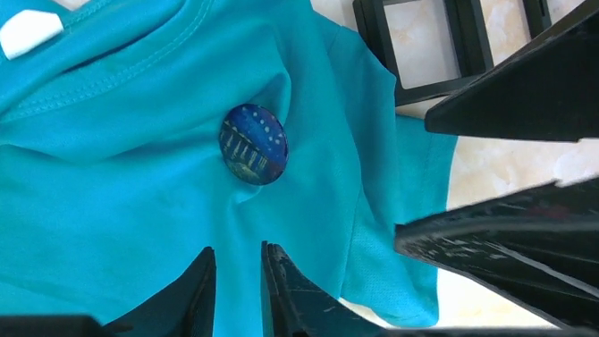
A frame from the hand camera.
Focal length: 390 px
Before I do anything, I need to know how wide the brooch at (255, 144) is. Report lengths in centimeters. 3.7 cm or so.
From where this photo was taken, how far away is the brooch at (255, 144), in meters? Close to 0.198 m.
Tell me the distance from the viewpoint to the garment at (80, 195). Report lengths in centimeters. Approximately 20.5 cm.
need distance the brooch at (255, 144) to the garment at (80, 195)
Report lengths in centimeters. approx 9.6 cm
